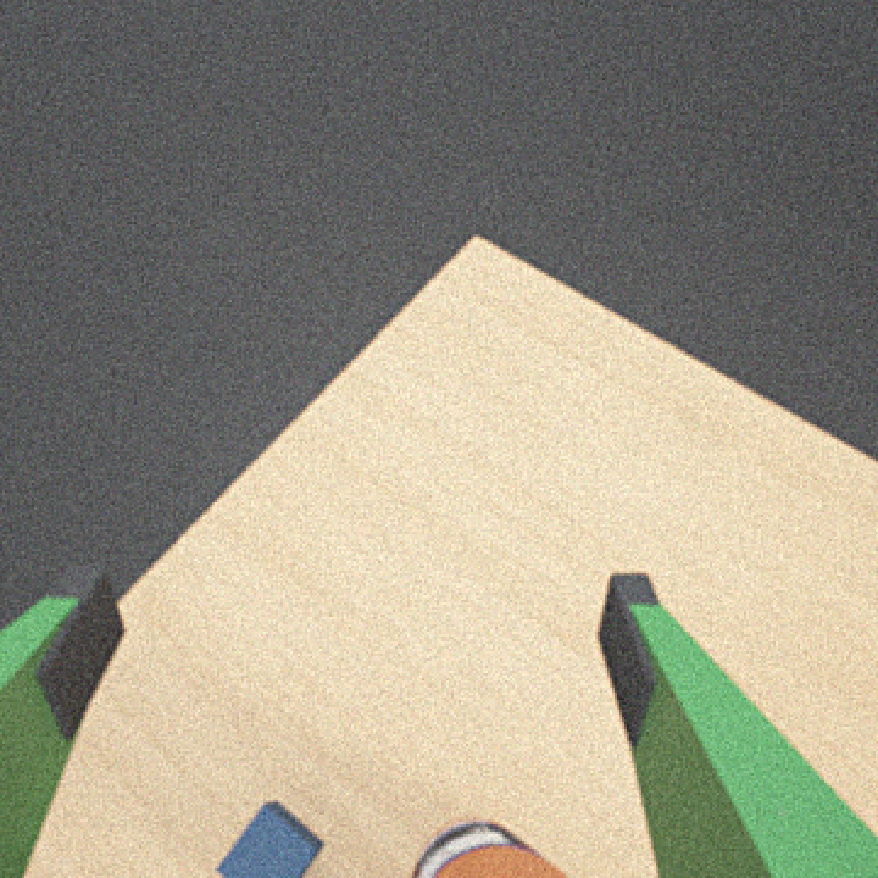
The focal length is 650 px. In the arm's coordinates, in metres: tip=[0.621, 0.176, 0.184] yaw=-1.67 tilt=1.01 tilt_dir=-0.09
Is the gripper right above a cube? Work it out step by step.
Cube: at (271, 847)
Where the gripper would land if lowered straight down: (402, 708)
Offset right in the image: about -0.056 m
Offset up in the image: about -0.061 m
Image right, in the arm's axes = (cos(yaw), sin(yaw)) = (cos(-1.67), sin(-1.67)) = (-0.099, -0.995)
Image up, in the arm's axes = (-sin(yaw), cos(yaw)) = (0.995, -0.099)
Move = offset right * image right + offset up * image up = -0.056 * (-0.099, -0.995) + (-0.061) * (0.995, -0.099) = (-0.055, 0.062) m
Goal = tip + move = (0.621, 0.176) + (-0.055, 0.062) = (0.566, 0.238) m
Distance to move = sqrt((-0.055)^2 + 0.062^2) = 0.083 m
Lined up (within 0.02 m)? 0.083 >= 0.02, so no
